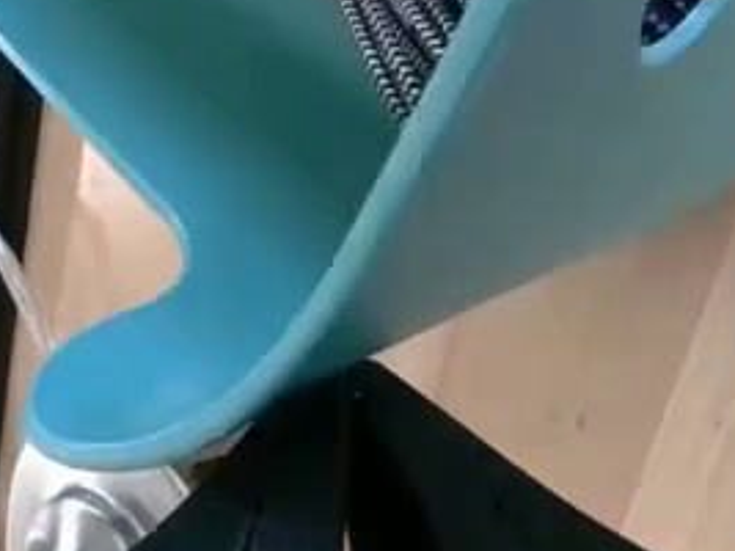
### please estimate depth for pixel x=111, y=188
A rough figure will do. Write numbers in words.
twenty-nine centimetres

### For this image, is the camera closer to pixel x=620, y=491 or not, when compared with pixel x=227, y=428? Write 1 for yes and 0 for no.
0

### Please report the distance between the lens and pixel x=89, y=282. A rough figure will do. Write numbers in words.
thirty centimetres

